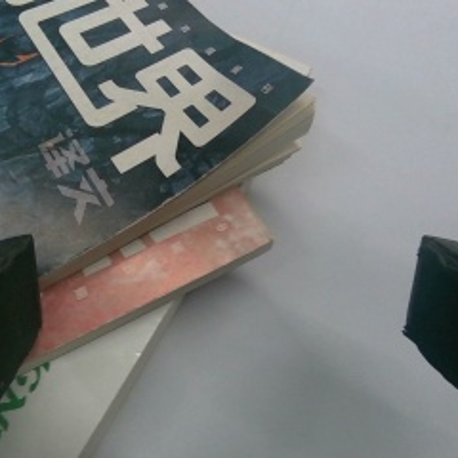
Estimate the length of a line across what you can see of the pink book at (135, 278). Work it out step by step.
True span ≈ 1.7 cm
Edge pixels: (120, 249), (152, 308)
Span in the image = √((152 - 120)² + (308 - 249)²) = 67 px
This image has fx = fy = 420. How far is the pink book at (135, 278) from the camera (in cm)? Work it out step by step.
Distance = focal length · true span / span in the image = 420 · 1.7 / 67 = 10.7 cm
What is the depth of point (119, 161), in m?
0.100
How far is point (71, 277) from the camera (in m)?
0.103
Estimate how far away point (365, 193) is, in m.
0.148
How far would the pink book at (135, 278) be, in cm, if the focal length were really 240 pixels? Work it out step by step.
Distance = focal length · true span / span in the image = 240 · 1.7 / 67 = 6.1 cm
